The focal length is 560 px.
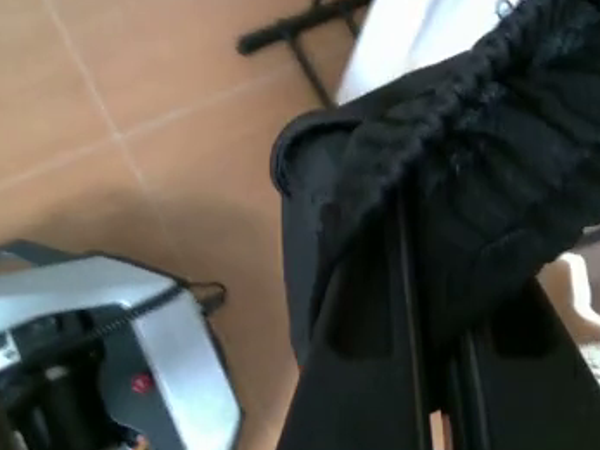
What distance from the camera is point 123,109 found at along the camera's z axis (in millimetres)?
1350

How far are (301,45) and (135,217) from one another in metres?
0.58

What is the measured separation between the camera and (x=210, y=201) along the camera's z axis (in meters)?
1.32

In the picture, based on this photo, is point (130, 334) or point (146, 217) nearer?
point (130, 334)

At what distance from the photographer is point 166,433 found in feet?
3.28

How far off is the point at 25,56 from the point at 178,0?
0.37 metres

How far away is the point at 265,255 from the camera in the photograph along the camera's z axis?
51.65 inches

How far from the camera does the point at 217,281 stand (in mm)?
1288

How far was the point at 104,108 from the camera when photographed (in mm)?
1346

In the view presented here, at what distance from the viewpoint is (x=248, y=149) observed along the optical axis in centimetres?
136.1

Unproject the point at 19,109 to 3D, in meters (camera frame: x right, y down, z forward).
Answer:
(-0.611, -0.255, 1.323)

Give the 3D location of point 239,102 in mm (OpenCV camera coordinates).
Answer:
(-140, -294, 1384)

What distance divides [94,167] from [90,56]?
270mm

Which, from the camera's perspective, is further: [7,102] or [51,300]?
[7,102]

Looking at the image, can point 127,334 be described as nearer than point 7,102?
Yes

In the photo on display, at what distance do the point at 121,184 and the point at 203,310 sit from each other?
431 millimetres

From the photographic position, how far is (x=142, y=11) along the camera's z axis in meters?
1.41

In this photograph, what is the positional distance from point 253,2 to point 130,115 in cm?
42.3

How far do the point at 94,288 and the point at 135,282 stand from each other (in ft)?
0.22

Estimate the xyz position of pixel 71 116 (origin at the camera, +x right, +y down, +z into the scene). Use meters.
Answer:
(-0.505, -0.244, 1.333)

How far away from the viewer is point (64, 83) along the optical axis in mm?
1348
